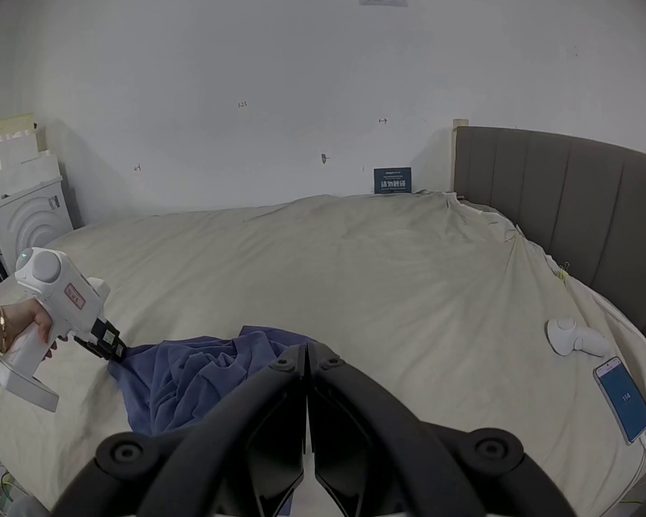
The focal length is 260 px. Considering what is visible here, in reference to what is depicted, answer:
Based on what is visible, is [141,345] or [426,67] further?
[426,67]

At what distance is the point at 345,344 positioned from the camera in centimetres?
37.5

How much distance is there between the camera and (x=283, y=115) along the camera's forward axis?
0.98 m

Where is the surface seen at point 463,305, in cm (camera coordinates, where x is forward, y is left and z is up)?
(40.5, -24.4, -8.6)

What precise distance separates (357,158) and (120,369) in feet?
3.61

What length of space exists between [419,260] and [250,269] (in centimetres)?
38.6

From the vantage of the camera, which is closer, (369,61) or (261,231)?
(261,231)

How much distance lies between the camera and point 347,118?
0.99m

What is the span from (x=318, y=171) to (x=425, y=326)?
89.1 centimetres

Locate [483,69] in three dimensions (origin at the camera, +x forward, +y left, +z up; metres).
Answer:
(0.847, -0.788, 0.875)

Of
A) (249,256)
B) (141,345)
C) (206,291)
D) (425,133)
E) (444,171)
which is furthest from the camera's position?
(444,171)

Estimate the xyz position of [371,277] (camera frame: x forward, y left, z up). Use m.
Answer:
(0.523, -0.098, -0.039)

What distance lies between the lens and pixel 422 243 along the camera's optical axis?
0.62m

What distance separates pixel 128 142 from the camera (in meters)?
1.00

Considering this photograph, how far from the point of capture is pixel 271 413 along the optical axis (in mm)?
68

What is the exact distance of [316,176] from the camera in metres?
1.11

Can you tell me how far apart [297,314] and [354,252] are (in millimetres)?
242

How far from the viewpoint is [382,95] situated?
941 millimetres

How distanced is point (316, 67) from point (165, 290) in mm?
1012

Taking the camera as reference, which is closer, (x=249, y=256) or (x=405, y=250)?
(x=405, y=250)

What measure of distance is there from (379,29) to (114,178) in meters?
1.56

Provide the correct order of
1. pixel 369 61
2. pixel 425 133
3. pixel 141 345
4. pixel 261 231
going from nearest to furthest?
pixel 141 345, pixel 261 231, pixel 369 61, pixel 425 133

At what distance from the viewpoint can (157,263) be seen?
63.2 centimetres
